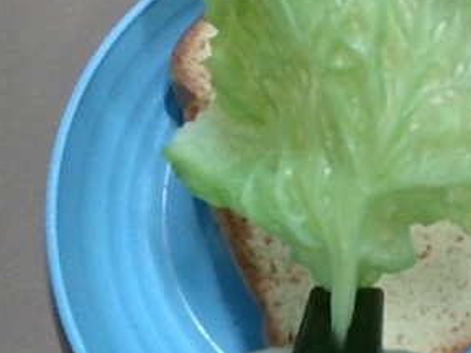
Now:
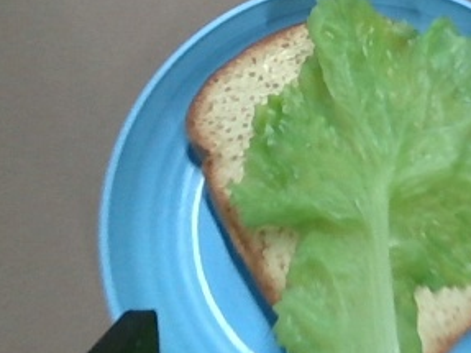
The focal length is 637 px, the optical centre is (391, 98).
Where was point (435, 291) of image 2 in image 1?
[444, 291]
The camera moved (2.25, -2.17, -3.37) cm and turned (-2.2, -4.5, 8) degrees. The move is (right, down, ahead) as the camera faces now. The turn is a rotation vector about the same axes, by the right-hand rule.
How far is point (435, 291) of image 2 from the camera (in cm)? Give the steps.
Match in image 1: (444, 291)
Lens distortion: small
Corrected for the turn = (444, 291) rotated by (2.2, 4.5, -8) degrees = (519, 254)
Shift in x = 519 - 435 = 84 px
Pixels from centre = 519 - 391 = 128 px
Depth = (focal length · move right - pixels from centre · move ahead) / shift = (637 · 2.25 - 128 · (-3.37)) / 84 = (1433.25 - (-431.36)) / 84 = 1864.61 / 84 = 22.2 cm
